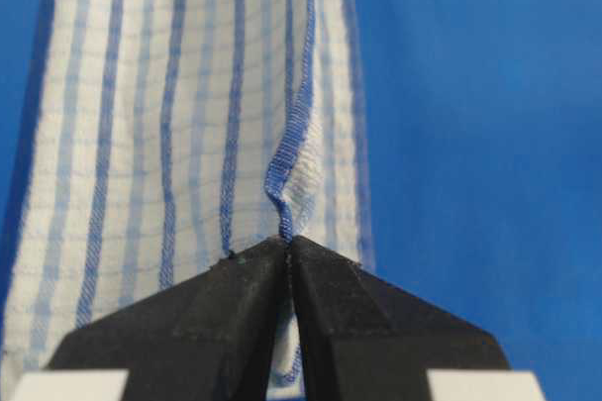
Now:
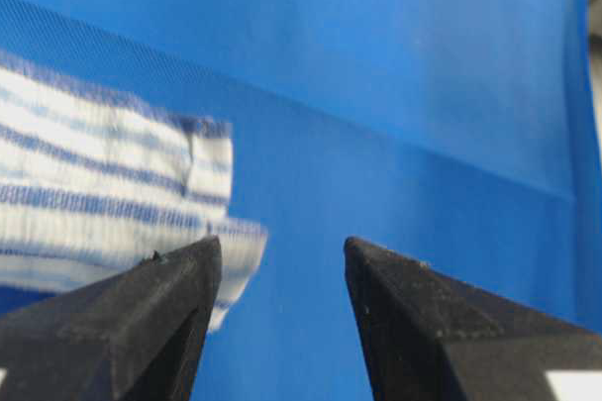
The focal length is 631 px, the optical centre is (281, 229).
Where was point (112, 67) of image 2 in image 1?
out of view
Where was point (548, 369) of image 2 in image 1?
on the gripper
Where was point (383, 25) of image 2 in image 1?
out of view
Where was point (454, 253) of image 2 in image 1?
out of view
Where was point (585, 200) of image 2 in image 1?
out of view
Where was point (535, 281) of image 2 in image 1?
out of view
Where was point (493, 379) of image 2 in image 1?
on the gripper
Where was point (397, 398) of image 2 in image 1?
on the gripper
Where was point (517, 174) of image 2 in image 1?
out of view
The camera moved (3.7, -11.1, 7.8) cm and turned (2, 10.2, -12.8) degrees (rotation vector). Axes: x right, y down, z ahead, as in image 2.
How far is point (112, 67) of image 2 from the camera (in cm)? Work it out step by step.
Same point in image 1: out of view, so can't triangulate
Estimated depth ≈ 24.1 cm
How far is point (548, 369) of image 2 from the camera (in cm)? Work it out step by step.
Same point in image 1: it moves with the camera, so can't triangulate
Estimated depth ≈ 7.7 cm
